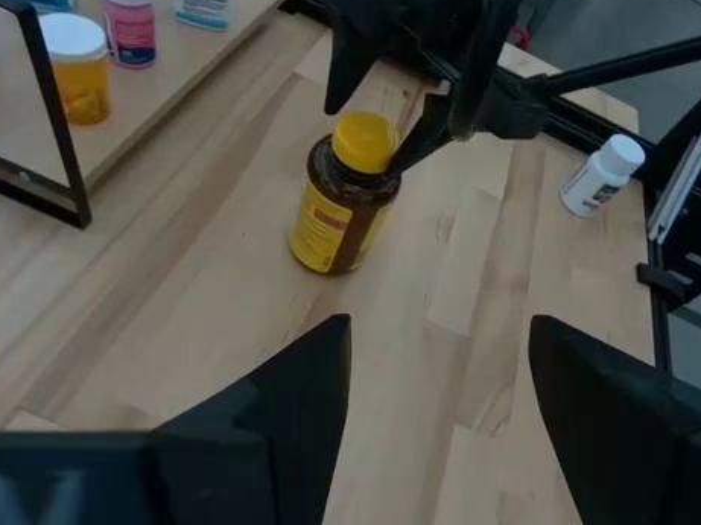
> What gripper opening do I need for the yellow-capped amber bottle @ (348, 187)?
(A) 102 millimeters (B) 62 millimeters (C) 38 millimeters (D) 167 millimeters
B
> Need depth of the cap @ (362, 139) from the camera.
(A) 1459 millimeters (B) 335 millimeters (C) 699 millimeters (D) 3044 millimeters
B
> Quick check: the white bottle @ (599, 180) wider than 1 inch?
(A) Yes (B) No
A
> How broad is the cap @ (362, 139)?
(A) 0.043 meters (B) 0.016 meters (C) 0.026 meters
A
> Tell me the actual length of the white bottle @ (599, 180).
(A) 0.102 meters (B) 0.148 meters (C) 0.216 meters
A
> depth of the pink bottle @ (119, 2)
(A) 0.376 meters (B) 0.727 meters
A
